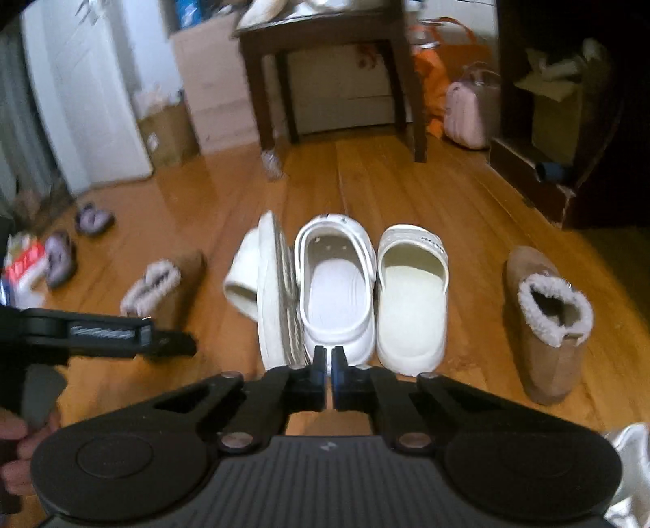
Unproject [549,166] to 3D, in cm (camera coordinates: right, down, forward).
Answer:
(42.4, -22.4, 43.4)

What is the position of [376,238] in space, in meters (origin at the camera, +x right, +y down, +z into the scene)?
(0.088, -0.080, 0.525)

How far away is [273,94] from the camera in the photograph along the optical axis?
916mm

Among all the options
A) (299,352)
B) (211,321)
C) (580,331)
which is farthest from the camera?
(211,321)

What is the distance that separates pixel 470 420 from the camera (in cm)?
6.1

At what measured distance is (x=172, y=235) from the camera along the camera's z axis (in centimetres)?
66.1

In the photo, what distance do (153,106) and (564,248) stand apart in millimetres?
1386

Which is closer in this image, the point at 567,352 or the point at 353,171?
the point at 567,352

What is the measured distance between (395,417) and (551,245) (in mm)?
550

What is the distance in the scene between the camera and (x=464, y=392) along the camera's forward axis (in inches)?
3.08

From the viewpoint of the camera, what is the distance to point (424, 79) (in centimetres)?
83.1

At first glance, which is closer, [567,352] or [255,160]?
[567,352]

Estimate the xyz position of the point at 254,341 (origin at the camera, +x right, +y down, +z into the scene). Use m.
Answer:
(-0.096, 0.077, 0.400)

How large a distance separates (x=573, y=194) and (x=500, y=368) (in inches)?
15.48

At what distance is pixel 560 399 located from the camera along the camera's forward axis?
0.244 metres

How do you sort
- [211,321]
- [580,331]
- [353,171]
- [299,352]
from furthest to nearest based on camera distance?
1. [353,171]
2. [211,321]
3. [299,352]
4. [580,331]

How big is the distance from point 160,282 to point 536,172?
0.701 m

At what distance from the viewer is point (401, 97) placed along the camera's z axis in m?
0.889

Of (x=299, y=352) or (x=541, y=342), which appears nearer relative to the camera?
(x=541, y=342)

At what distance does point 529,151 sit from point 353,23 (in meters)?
0.516

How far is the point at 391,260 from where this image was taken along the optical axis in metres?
0.416

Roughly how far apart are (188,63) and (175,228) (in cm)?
78.0

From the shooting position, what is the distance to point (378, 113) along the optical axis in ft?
3.183
